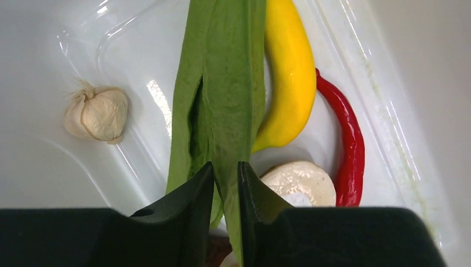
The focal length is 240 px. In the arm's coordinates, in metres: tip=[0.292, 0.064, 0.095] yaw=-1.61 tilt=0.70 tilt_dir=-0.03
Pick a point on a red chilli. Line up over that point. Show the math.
Red chilli: at (349, 179)
Spot straight below the gripper: (226, 162)
Gap right in the image ≈ 0.107 m
Gap up in the image ≈ -0.030 m
Image right, in the arm's axes = (cos(yaw), sin(yaw)) = (cos(-1.61), sin(-1.61)) = (-0.039, -0.999)
Image up, in the arm's axes = (-sin(yaw), cos(yaw)) = (0.999, -0.039)
Move = gap right * image right + gap up * image up = 0.107 * (-0.039, -0.999) + (-0.030) * (0.999, -0.039) = (-0.034, -0.106) m
New position = tip + move = (0.292, 0.064) + (-0.034, -0.106) = (0.258, -0.042) m
Length of the move = sqrt((-0.034)^2 + (-0.106)^2) = 0.111 m
Lined up already (within 0.02 m)? 0.111 >= 0.02, so no
